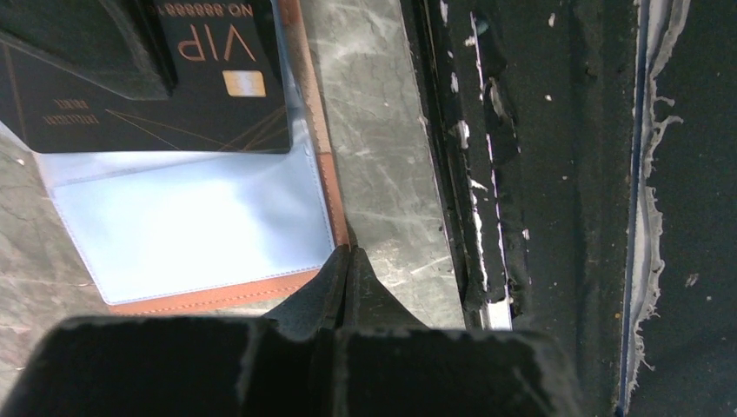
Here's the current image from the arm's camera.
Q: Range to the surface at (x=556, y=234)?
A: 15.2 cm
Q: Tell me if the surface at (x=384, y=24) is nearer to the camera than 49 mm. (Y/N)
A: N
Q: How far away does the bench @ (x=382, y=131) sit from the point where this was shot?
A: 13.4 cm
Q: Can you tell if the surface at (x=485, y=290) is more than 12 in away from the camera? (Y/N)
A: N
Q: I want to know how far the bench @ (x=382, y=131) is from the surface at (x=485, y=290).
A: 8.4 cm
